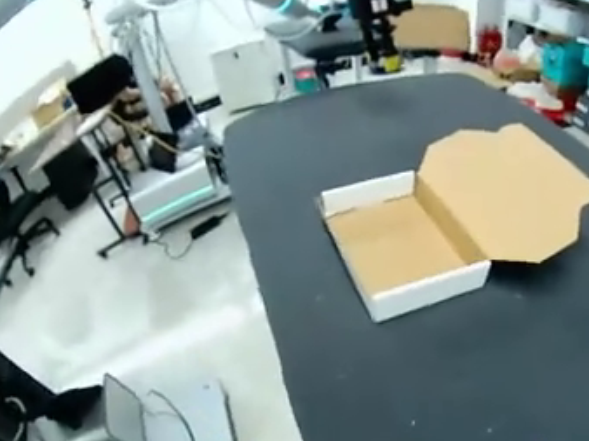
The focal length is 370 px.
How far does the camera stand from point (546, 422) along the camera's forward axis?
9.53 inches

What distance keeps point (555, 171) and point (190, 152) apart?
1.761 meters

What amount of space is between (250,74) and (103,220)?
1.588m

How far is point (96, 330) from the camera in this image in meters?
1.576

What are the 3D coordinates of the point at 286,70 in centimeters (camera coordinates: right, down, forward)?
(-12.2, -113.5, 261.6)

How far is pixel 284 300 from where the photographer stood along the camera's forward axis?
434 mm

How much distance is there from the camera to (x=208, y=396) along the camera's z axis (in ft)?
3.496

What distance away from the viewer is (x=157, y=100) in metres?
1.864

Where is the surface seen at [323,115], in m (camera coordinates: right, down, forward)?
(0.054, -0.241, 0.817)

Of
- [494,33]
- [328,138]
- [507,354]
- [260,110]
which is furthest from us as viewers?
[494,33]

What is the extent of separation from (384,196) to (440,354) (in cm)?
25.5

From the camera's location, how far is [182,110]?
2.036 meters

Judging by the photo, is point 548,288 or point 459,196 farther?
point 459,196

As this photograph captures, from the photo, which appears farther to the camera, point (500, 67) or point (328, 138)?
point (500, 67)

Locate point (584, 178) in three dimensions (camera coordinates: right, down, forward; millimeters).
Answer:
(351, -78, 355)

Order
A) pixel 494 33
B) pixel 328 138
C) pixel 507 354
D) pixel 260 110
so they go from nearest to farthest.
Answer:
pixel 507 354
pixel 328 138
pixel 260 110
pixel 494 33

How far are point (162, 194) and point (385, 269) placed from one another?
1.610m

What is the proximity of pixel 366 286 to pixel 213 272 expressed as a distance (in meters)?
1.317

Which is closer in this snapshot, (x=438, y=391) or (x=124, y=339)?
(x=438, y=391)

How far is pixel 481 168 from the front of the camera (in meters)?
0.449

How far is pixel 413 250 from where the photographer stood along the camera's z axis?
44.4 centimetres

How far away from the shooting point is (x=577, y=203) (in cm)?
34.3

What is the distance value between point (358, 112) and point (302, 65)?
2.789 m
